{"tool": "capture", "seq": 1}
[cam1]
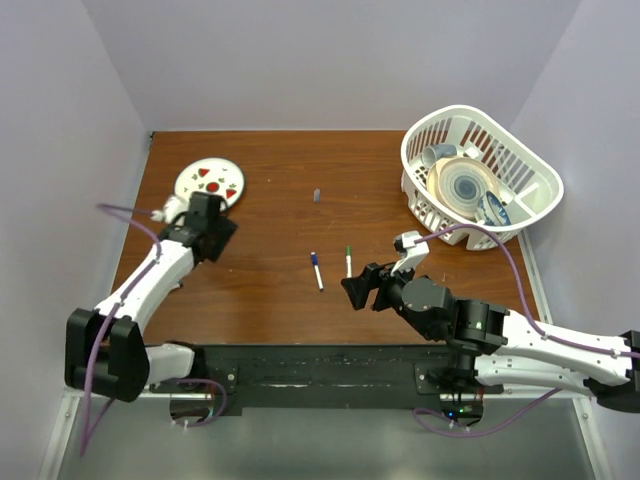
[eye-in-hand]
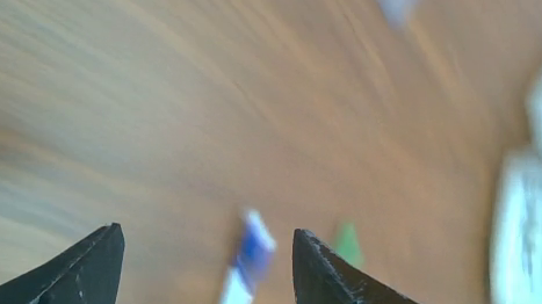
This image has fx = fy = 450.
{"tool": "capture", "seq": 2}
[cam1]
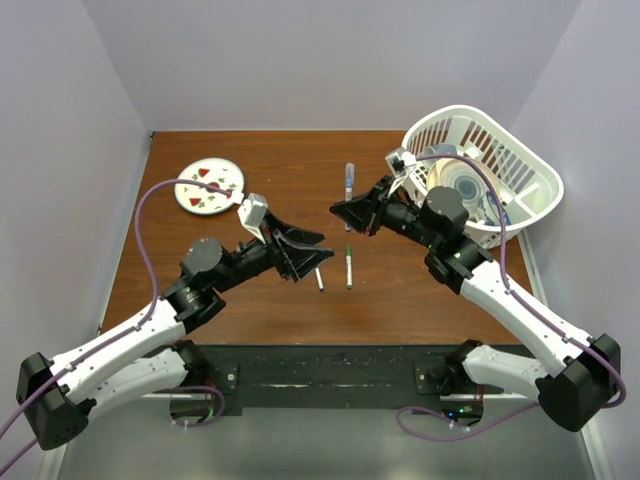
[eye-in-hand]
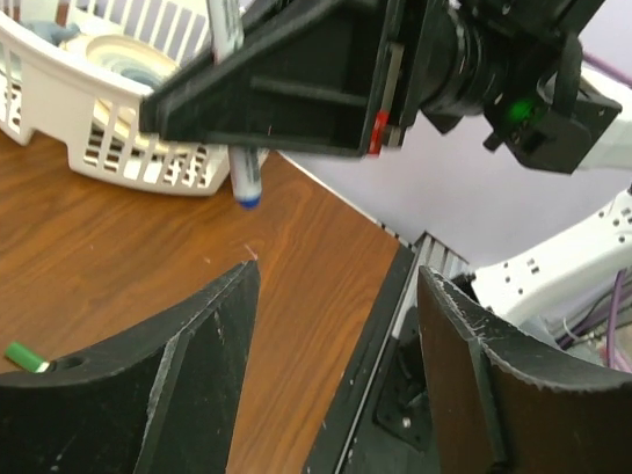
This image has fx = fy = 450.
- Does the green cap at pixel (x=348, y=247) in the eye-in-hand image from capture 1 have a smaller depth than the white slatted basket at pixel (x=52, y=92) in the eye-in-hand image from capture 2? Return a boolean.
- True
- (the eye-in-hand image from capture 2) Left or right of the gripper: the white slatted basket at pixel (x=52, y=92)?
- Left.
